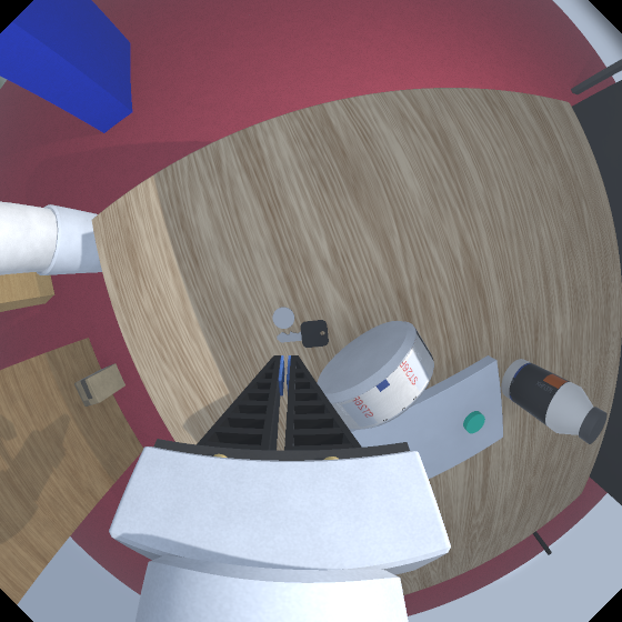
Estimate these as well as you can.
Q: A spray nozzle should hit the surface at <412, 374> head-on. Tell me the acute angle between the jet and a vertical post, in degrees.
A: 28°
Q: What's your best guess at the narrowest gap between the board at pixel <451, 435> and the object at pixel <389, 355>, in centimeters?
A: 4 cm
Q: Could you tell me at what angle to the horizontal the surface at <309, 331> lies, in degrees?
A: 0°
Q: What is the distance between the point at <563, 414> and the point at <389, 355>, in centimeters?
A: 18 cm
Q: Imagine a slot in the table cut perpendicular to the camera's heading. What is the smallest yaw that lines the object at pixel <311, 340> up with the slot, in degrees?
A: 6°
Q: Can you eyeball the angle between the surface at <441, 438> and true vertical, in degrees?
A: 90°
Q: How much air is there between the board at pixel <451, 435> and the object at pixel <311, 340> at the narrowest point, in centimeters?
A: 8 cm
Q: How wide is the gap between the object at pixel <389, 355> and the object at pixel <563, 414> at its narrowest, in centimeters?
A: 13 cm
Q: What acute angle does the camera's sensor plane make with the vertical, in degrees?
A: 82°
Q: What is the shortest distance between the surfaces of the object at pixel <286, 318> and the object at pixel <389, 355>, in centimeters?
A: 4 cm
